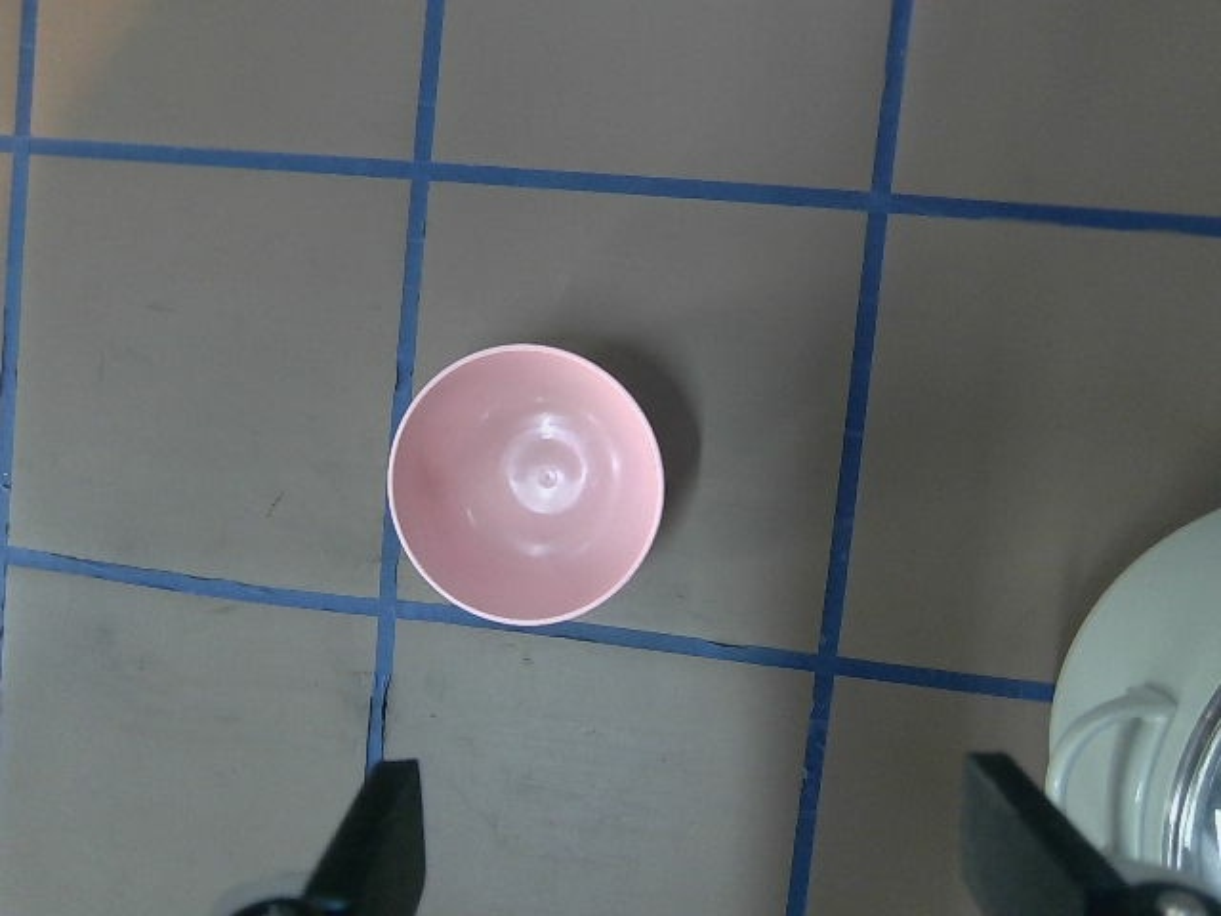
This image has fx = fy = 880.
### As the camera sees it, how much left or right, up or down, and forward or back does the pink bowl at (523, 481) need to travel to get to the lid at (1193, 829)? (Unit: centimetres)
right: 25.8; down: 12.1; back: 15.1

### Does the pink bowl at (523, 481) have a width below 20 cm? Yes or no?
yes

